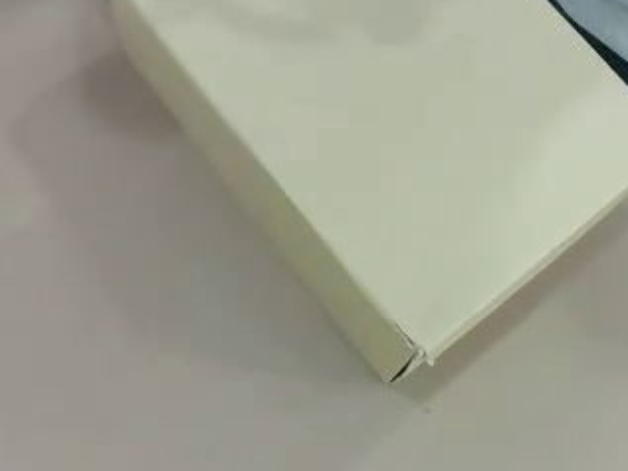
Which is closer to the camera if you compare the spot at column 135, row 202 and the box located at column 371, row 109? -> It looks like the box located at column 371, row 109 is nearer.
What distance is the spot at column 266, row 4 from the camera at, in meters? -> Estimated at 0.419 m.
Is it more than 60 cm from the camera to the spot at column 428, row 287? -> No.
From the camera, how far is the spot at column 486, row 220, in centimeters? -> 37.7 cm or so.
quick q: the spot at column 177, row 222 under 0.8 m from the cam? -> Yes.
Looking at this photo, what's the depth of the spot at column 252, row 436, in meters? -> Around 0.452 m.
